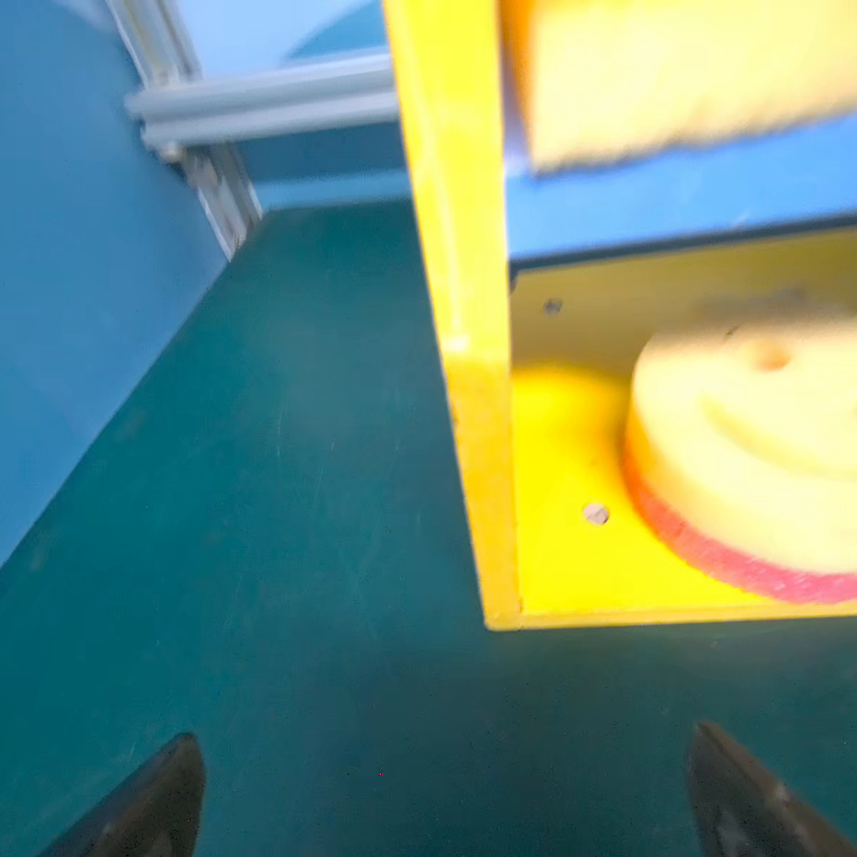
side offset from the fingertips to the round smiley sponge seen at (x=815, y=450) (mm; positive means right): 112
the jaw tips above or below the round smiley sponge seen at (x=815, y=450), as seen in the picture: below
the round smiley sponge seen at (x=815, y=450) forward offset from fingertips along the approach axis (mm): 67
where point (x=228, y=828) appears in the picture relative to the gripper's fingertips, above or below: below
